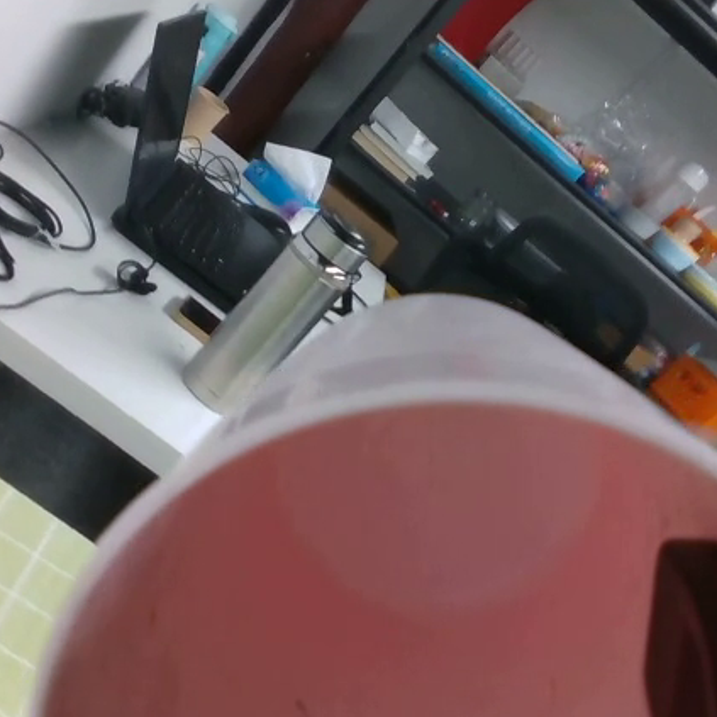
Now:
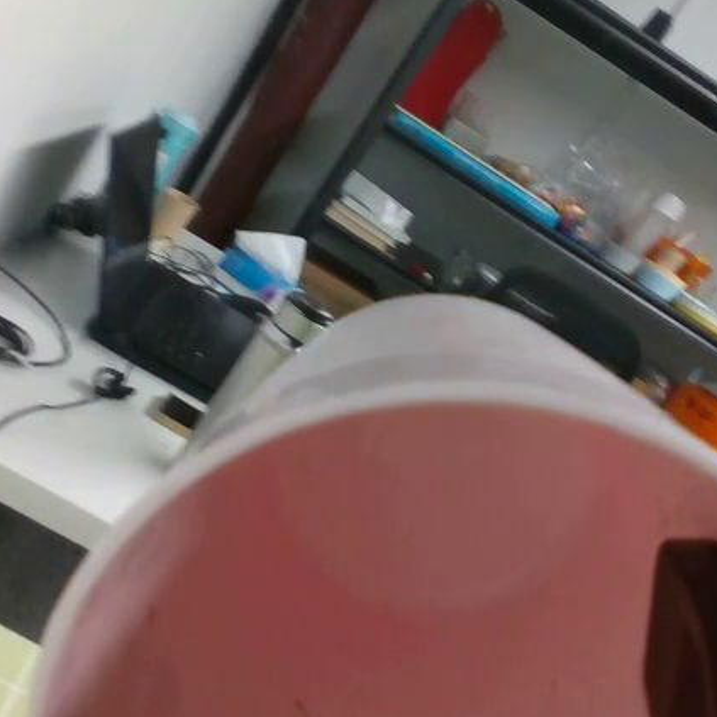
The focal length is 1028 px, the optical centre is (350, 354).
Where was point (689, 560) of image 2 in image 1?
on the gripper
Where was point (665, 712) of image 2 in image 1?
on the gripper
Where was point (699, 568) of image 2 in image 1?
on the gripper
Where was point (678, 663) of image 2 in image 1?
on the gripper
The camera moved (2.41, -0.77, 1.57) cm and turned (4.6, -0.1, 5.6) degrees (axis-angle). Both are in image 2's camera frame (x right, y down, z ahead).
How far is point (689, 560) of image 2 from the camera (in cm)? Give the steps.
Match in image 1: it moves with the camera, so can't triangulate
Estimated depth ~ 10.7 cm
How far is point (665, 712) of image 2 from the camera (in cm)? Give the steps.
Match in image 1: it moves with the camera, so can't triangulate
Estimated depth ~ 11.1 cm
